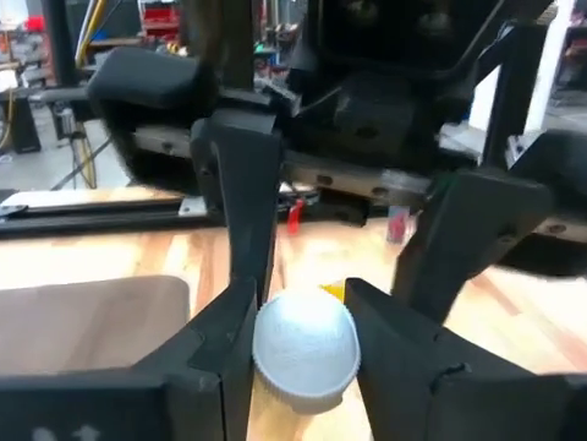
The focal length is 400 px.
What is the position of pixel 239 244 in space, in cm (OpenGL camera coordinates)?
(-1.7, -0.7, -11.9)

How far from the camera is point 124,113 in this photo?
133 millimetres

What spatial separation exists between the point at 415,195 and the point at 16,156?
449.3 cm

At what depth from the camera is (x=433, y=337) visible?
0.072 metres

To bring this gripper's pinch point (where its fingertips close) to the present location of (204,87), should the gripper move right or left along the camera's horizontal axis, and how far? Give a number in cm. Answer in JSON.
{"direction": "left", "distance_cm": 3.2}

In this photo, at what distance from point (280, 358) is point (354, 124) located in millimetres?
79

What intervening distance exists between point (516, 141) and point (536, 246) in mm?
440

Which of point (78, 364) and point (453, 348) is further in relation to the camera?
point (78, 364)

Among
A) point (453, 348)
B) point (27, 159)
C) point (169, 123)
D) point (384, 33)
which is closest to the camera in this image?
point (453, 348)

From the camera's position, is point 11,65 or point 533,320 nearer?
point 533,320

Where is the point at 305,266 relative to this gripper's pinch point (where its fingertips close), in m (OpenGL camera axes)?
(0.010, -0.032, -0.344)

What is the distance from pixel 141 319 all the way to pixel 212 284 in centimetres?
12.5

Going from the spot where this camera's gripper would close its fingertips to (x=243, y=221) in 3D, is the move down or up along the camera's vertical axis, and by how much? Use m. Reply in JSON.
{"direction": "up", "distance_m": 0.020}

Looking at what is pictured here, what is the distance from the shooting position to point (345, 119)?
13.0 centimetres

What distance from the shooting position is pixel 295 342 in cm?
9.0

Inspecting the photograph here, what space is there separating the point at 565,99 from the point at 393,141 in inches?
217.02

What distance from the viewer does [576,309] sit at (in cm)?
38.6

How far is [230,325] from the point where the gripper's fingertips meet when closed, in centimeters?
3.7

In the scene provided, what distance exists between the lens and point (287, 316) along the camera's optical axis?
0.308 feet

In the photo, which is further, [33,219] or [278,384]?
[33,219]

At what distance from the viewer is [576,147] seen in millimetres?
119

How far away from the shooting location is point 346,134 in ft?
0.442

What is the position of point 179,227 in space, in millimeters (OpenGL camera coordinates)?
(-158, -9, -537)

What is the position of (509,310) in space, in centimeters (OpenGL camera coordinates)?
(20.2, -8.5, -38.3)

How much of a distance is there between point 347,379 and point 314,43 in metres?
0.099

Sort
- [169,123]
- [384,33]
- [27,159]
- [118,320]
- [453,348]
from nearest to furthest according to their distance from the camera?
[453,348]
[384,33]
[169,123]
[118,320]
[27,159]

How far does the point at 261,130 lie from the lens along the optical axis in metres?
0.119
